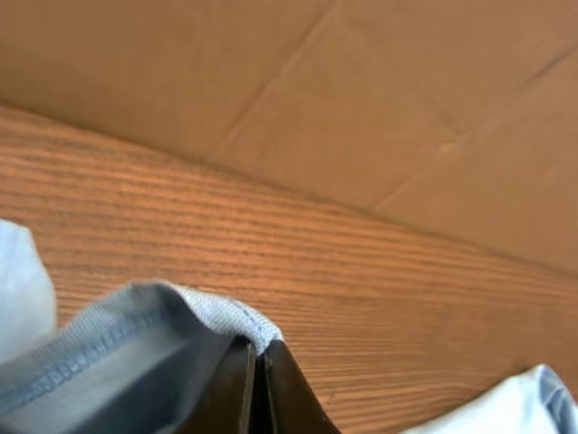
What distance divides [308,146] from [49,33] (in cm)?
15.0

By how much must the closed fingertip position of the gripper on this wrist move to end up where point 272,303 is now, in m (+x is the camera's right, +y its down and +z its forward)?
(-0.002, 0.015, 0.126)

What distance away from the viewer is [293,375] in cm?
7.3

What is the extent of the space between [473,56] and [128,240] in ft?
0.68

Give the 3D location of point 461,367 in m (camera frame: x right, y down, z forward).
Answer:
(0.126, 0.110, 0.295)

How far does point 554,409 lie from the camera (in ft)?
1.02

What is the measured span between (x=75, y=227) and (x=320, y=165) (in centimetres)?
15.8

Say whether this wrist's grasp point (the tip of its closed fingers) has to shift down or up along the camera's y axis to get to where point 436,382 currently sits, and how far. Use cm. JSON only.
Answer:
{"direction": "down", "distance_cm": 7.7}

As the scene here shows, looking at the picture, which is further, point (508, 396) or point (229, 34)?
point (508, 396)

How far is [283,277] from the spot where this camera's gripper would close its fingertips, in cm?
14.1

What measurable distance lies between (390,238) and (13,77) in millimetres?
278

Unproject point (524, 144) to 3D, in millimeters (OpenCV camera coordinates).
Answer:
(169, -52, 292)

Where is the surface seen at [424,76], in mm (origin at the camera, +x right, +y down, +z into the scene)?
(75, -78, 222)

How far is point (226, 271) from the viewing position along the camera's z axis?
0.699 feet

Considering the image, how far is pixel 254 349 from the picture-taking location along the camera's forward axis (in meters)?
0.09

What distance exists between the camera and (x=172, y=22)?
0.17 m

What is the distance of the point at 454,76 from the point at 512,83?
1.61 inches

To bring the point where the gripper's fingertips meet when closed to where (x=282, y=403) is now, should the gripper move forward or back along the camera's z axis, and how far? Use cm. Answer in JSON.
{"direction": "back", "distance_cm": 3.2}

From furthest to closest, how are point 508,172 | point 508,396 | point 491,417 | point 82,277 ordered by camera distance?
point 508,172 > point 508,396 > point 491,417 > point 82,277

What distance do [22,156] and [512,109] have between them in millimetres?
284

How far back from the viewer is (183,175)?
231mm

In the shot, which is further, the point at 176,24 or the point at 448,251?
the point at 448,251

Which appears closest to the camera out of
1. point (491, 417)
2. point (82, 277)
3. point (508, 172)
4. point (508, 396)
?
point (82, 277)

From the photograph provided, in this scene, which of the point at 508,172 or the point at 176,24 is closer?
the point at 176,24

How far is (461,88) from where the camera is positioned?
23.5cm

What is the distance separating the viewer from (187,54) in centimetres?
18.2

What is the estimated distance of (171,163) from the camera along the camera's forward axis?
0.23 metres
